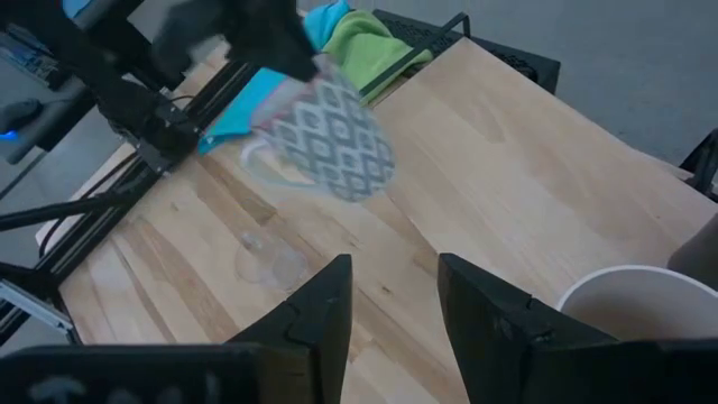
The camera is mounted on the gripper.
Tell me which way, left or right, the TCP should go for the white cup near <642, 302>. Reply in plain English.
Answer:
To line up with the white cup near <642, 302>, the gripper must shift right.
If I wanted my jaws lined up with the patterned mug, how far would I slide sideways? I need it in centimeters. Reply in plain English.
Answer:
The TCP must translate sideways to align with the patterned mug, by 4.1 cm to the left.
Given the wrist camera frame, should the end effector be moved up or down to point directly at the white cup near <642, 302>? Reply in plain English.
Answer:
To line up on the white cup near <642, 302>, the camera view shows the gripper should go down.
if the hand moves 8 cm straight ahead, does it still fall short of the patterned mug
Return a boolean.
Answer:
true
Along the approach vector, what's the offset from the TCP to the white cup near <642, 302>? I need it in centimeters. Reply in plain English.
Answer:
Depth-wise, along the approach, the white cup near <642, 302> lies in front of the fingers by 7.2 cm.
